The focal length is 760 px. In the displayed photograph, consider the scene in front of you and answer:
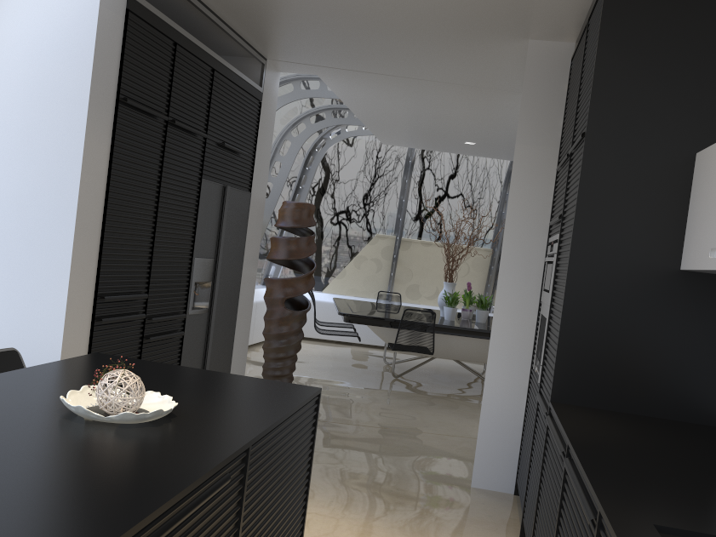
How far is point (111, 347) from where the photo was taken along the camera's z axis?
426 centimetres

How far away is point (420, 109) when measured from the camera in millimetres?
7485

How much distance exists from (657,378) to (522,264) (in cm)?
160

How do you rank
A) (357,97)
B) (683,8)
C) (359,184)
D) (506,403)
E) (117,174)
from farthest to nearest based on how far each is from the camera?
(359,184), (357,97), (506,403), (117,174), (683,8)

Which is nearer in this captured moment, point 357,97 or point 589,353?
point 589,353

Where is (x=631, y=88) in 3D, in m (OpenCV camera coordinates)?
(1.21, -0.80, 3.39)

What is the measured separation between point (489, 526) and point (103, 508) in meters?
3.13

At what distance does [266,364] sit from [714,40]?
4.87 meters

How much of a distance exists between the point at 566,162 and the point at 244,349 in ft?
11.1

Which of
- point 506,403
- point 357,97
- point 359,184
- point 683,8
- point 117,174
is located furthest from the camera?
point 359,184

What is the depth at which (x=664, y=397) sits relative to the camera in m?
3.37

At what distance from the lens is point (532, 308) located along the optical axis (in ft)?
15.9

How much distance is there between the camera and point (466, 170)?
1142 centimetres

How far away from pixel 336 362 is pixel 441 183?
347 centimetres

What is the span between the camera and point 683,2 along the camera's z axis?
11.0 feet

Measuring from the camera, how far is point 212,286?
560cm

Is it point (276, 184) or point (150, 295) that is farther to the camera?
point (276, 184)

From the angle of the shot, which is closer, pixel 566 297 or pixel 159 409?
pixel 159 409

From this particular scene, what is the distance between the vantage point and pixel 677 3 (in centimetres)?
336

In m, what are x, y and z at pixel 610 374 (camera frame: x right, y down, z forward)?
(1.13, 0.47, 3.40)

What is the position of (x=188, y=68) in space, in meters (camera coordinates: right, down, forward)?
(-1.07, -1.27, 4.78)

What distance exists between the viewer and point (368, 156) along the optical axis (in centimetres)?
1131

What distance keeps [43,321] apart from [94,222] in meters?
0.57
